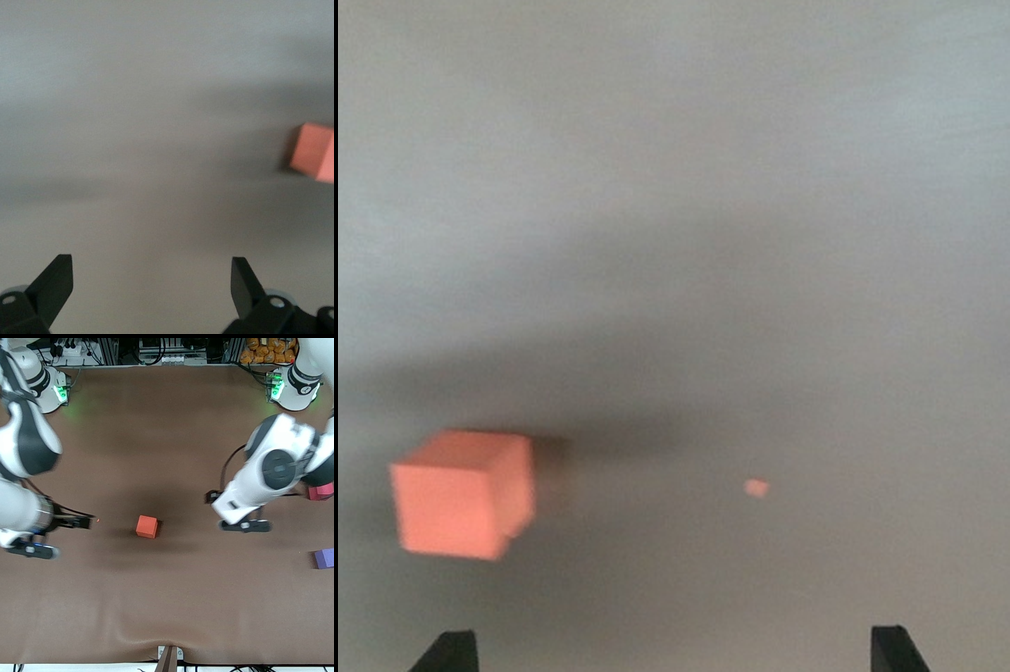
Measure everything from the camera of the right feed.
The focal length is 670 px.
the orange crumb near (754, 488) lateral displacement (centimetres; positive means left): -3.6
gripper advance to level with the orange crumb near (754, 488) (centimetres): 27.5
